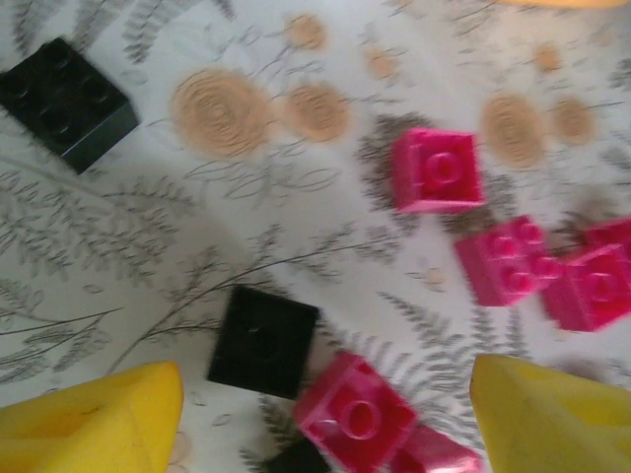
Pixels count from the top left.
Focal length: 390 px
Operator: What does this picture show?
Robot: Black and bright pink toy building bricks are scattered on a pale surface printed with leaves and tan circles, with yellow gripper fingers at the bottom edge.
Operator: ok so the surface at (x=243, y=139) and the magenta lego near (x=355, y=409), which one is further away from the camera in this shot
Answer in a sentence.
Robot: Between the magenta lego near (x=355, y=409) and the surface at (x=243, y=139), the one that lies farther from the camera is the surface at (x=243, y=139).
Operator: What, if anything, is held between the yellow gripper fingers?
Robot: Nothing
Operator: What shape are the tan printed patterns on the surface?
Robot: Roughly round
Operator: Can you tell if the surface at (x=487, y=199) is closer to the camera than the surface at (x=136, y=234)?
Robot: No.
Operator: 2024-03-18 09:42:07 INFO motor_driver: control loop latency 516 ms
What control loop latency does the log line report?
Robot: 516 ms
